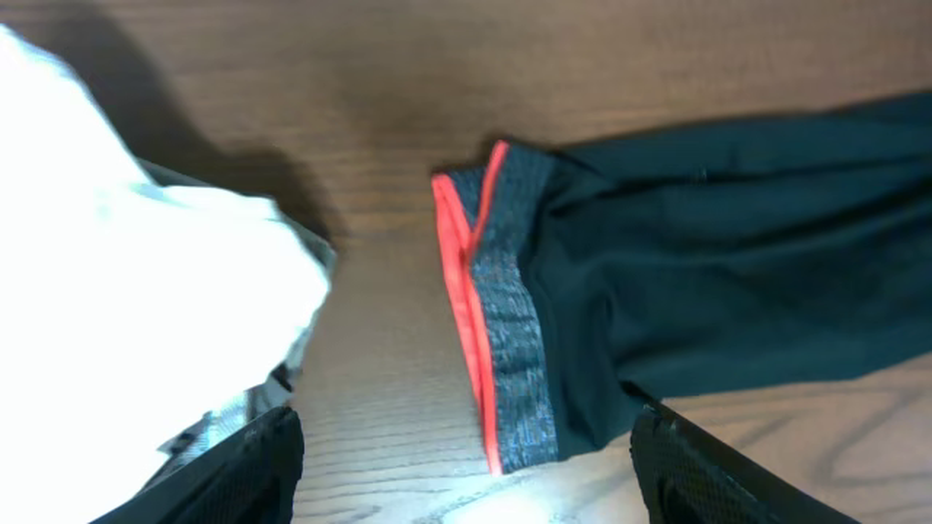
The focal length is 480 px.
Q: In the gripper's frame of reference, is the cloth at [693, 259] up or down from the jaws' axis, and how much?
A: 3.0 inches down
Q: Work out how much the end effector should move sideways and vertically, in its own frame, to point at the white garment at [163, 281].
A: 5.7 inches left / 1.3 inches down
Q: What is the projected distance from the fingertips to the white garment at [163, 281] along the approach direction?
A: 4.9 inches
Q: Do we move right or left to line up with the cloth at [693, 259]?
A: right
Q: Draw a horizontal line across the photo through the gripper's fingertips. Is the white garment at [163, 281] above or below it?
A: above
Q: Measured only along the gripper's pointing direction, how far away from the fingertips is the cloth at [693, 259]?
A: 9.4 inches
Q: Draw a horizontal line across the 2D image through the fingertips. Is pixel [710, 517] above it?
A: no
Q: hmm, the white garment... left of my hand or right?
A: left
